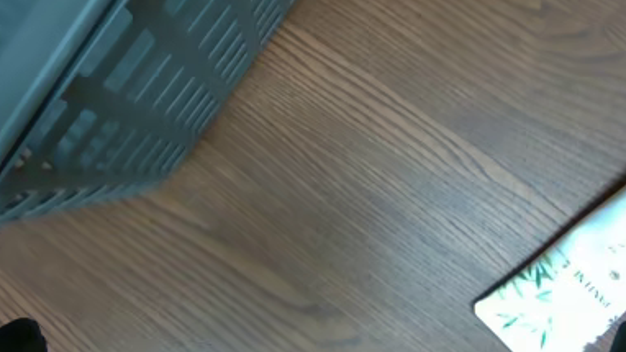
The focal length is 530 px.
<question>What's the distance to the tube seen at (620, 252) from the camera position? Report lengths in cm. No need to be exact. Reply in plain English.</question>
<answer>Approximately 35 cm.</answer>
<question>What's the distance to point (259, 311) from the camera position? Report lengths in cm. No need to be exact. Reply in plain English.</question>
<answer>Approximately 40 cm.</answer>
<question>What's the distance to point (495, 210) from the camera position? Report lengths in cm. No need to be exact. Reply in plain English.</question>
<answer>Approximately 39 cm.</answer>
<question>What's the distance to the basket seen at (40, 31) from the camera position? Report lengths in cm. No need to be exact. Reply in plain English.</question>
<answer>Approximately 14 cm.</answer>
